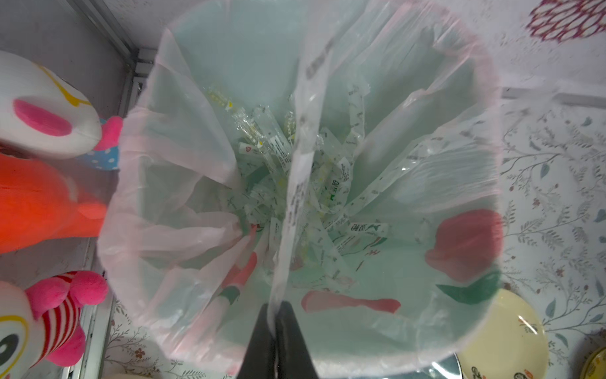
Distance of the liner at column 172, row 197 from the lens? (in cm)
Answer: 14.2
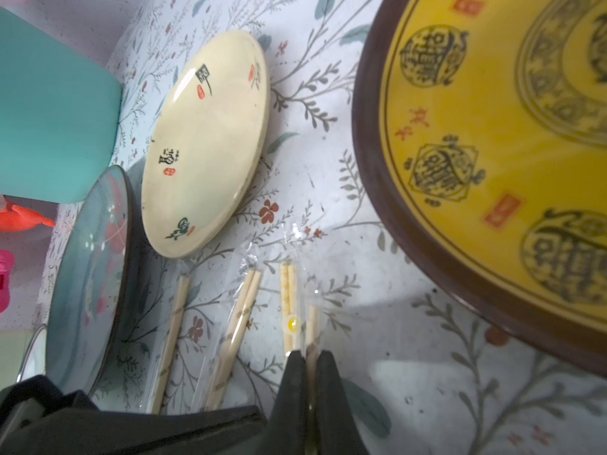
Distance of the yellow plate at column 502, row 177 from the lens? (in cm)
Answer: 7.5
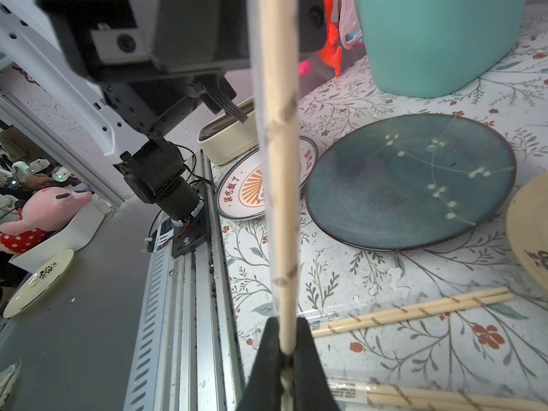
Distance of the point at column 471, row 23 from the lens? (in cm)
Answer: 28.4
